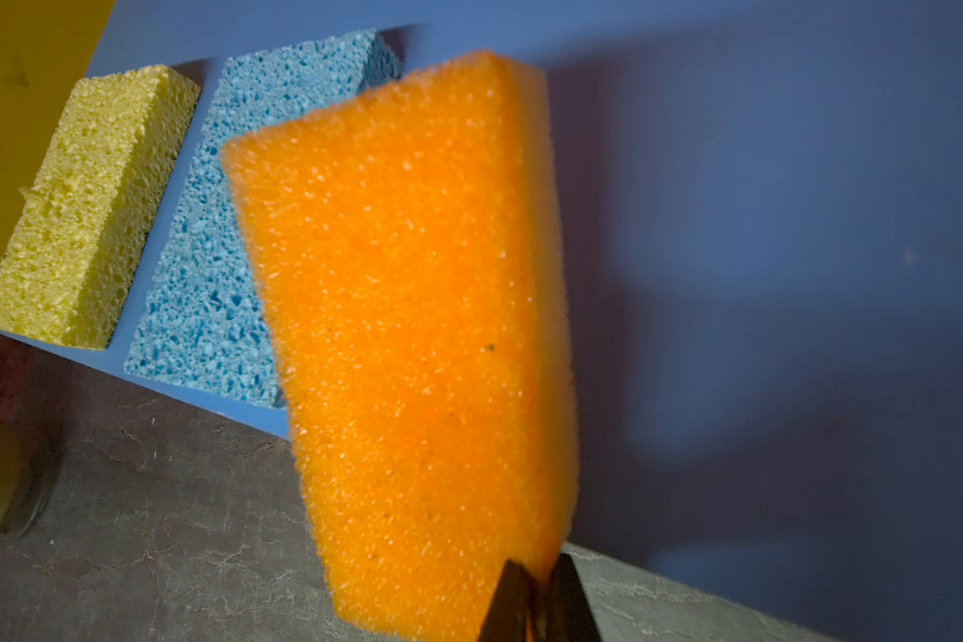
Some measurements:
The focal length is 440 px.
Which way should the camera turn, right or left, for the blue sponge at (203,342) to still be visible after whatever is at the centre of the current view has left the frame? Left
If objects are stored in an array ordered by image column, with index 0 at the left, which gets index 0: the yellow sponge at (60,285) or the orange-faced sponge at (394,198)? The yellow sponge
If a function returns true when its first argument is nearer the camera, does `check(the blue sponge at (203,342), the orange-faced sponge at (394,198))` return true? No
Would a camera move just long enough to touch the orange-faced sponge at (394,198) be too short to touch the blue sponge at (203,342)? Yes
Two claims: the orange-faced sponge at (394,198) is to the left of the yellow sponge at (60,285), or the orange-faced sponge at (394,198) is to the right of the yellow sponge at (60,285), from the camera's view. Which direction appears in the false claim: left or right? Left
